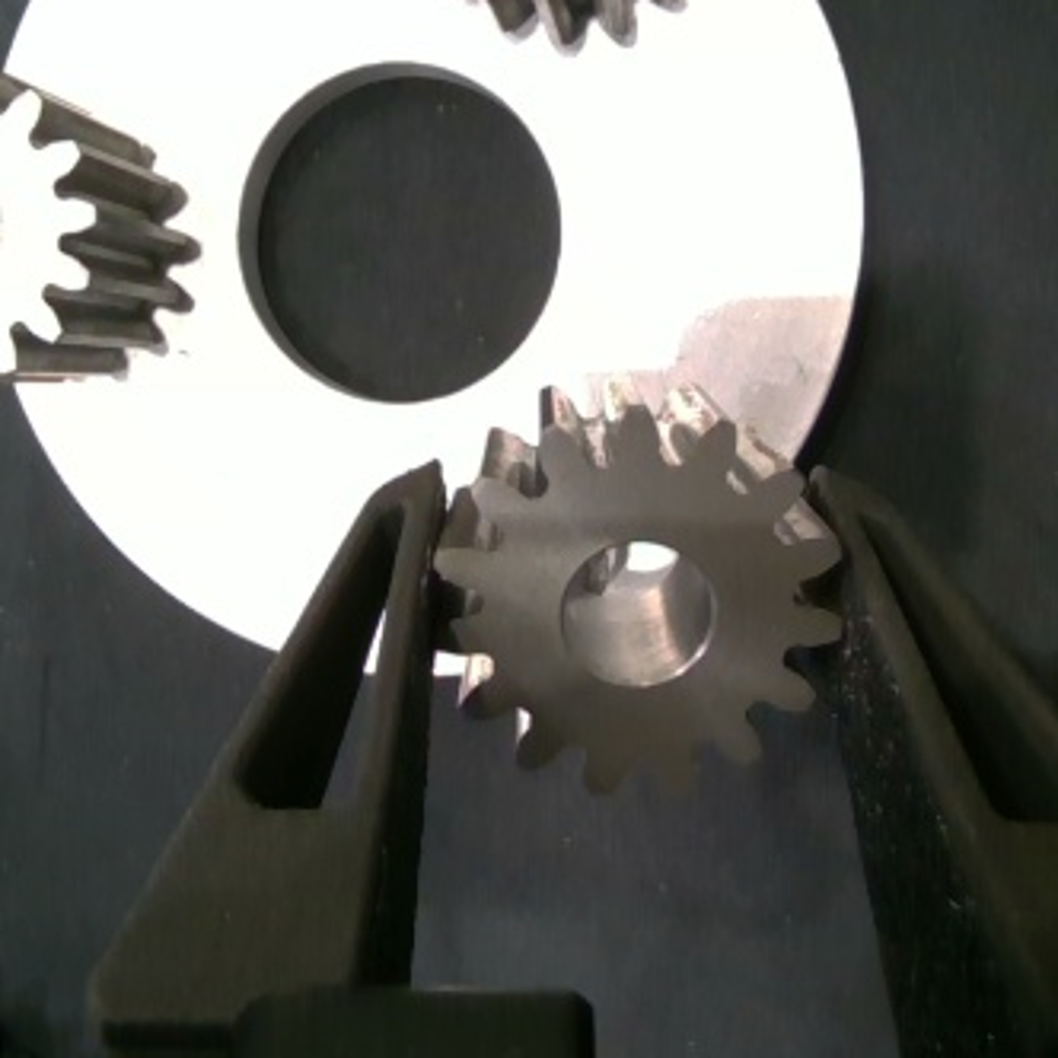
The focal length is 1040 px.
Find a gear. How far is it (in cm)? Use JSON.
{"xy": [1, 205], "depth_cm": 13.6}
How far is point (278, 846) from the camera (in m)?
0.073
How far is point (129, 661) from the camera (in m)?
0.184
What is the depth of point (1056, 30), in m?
0.151
